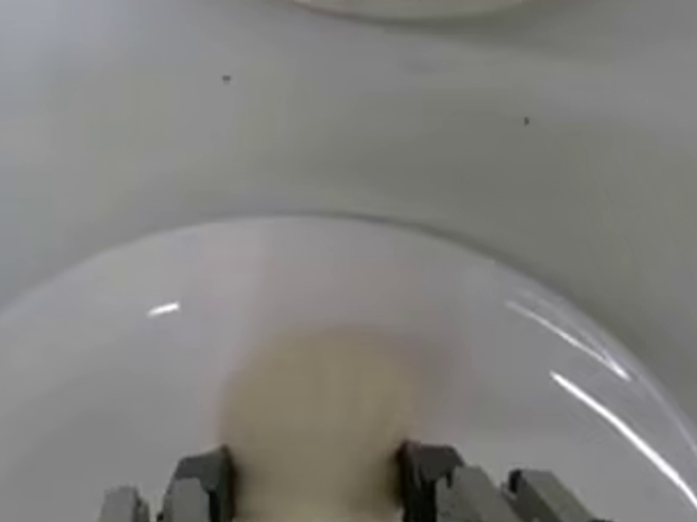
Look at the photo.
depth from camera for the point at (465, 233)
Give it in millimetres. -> It's 284 millimetres away.
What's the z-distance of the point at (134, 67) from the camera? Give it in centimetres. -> 27.5 centimetres from the camera.
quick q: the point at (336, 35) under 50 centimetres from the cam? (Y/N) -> Y.
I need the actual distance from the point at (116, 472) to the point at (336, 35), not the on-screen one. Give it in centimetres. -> Straight line: 17.7 centimetres.
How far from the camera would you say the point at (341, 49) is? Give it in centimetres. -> Looks like 28.8 centimetres.
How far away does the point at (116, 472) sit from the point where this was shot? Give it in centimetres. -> Somewhere near 24.6 centimetres.
